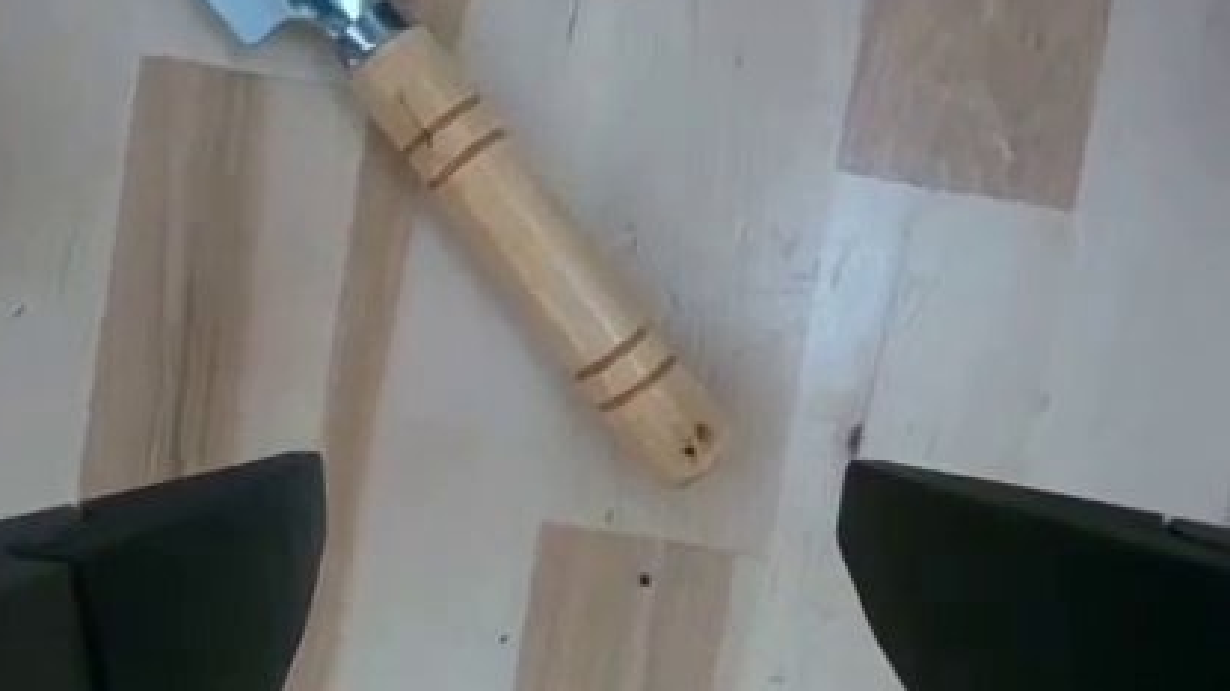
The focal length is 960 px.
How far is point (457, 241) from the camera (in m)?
0.181
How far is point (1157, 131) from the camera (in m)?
0.181
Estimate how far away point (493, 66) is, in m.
0.180
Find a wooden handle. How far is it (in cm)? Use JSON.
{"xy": [644, 389], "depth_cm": 16.9}
